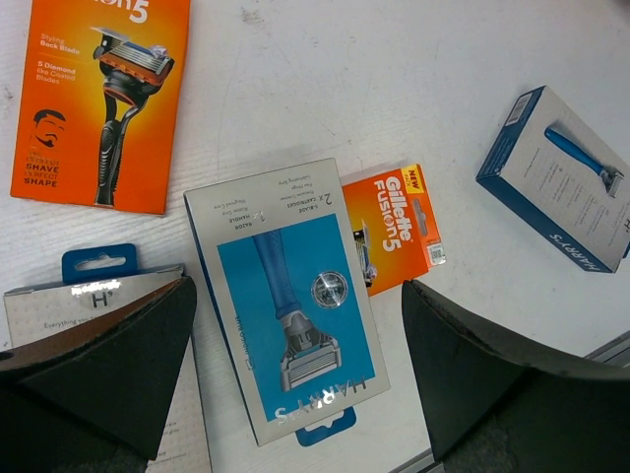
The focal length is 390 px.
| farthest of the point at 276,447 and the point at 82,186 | The point at 276,447. |
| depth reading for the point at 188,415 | 28.4 cm. |
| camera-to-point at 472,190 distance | 39.9 cm. |
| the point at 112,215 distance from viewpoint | 29.7 cm. |
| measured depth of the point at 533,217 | 40.4 cm. |
